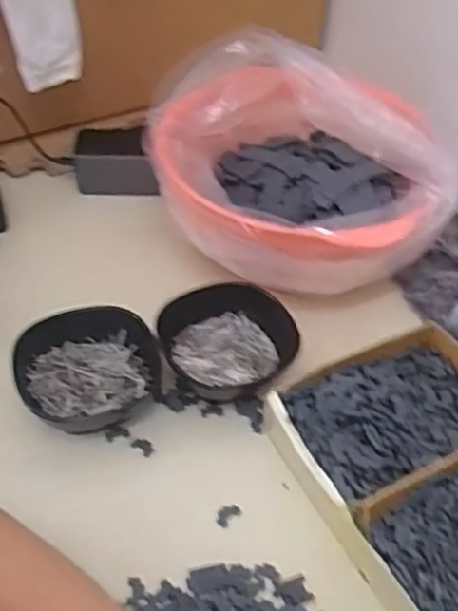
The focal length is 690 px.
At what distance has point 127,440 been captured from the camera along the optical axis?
1.713ft

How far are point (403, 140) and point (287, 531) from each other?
357 millimetres

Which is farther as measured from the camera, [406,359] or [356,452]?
[406,359]

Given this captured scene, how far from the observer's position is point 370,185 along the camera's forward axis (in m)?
0.61

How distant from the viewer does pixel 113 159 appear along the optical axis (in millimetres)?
709

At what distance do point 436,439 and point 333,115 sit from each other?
12.54 inches

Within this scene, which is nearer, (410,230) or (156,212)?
(410,230)

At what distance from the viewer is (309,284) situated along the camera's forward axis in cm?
59.9

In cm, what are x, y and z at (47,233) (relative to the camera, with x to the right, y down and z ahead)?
(-18.9, -7.5, 72.7)

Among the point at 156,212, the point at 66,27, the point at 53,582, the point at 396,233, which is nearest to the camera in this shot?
the point at 53,582

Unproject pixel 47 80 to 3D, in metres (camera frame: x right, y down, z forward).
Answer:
(-0.172, -0.214, 0.671)

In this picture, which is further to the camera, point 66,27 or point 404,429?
point 66,27

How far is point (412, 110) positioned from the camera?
27.38 inches

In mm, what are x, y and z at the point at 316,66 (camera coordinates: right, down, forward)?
(83, -224, 662)

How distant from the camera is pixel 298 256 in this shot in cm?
55.6

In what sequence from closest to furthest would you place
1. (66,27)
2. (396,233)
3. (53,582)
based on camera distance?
(53,582), (396,233), (66,27)

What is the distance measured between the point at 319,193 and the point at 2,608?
433 mm

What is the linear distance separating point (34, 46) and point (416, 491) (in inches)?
20.71

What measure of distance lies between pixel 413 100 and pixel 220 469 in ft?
1.38

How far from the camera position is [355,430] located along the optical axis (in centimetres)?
50.6

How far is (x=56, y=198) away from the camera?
733 millimetres

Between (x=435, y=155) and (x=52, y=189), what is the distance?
1.268 feet

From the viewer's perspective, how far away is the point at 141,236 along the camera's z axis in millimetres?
737
